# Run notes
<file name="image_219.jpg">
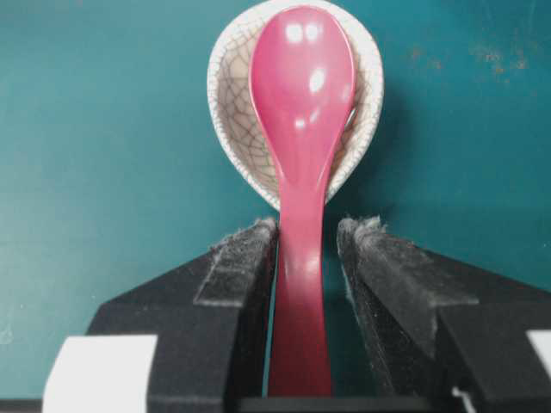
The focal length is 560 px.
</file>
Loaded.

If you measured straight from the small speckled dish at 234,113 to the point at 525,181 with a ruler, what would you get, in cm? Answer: about 11.5 cm
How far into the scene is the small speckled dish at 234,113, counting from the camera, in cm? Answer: about 21.3 cm
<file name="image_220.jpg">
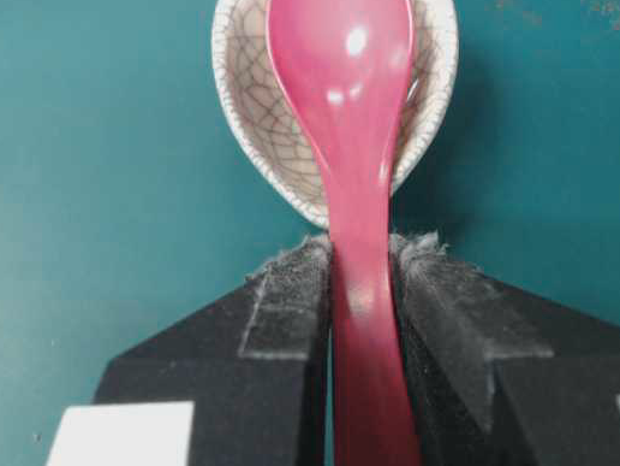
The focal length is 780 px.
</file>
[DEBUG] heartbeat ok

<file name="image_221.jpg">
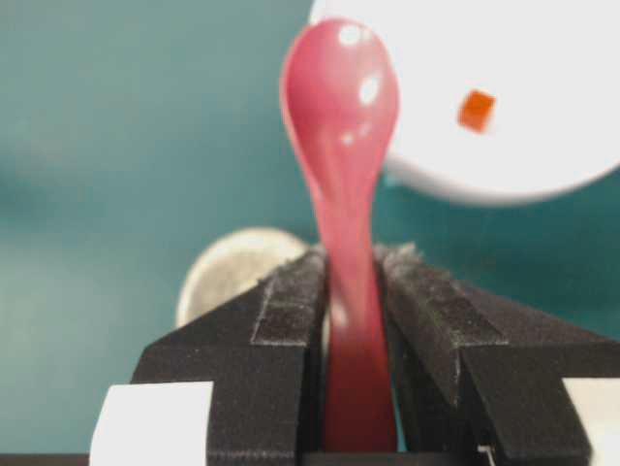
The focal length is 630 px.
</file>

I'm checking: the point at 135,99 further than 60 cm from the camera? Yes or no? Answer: no
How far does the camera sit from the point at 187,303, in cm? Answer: about 27.1 cm
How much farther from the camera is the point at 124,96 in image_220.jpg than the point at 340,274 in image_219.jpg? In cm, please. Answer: 3.2 cm
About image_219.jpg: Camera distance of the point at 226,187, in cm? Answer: about 21.7 cm
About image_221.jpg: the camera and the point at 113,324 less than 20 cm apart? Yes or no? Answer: no
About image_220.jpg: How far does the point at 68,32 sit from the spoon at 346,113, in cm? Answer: about 10.4 cm
